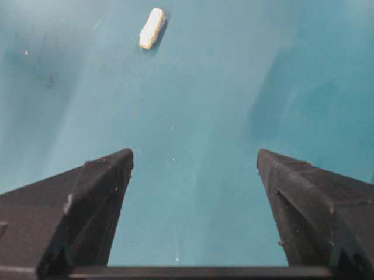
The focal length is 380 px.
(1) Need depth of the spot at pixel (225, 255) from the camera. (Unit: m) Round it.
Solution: It's about 0.24m away.
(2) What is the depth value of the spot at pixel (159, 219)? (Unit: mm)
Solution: The camera is 240mm from the spot at pixel (159, 219).
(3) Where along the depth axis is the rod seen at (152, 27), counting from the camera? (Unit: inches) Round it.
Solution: About 9in.
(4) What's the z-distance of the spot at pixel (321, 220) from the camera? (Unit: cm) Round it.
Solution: It's 9cm away.
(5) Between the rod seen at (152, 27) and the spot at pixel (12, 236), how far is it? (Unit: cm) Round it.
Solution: My estimate is 19cm.
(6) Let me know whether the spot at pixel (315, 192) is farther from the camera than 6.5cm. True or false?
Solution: True
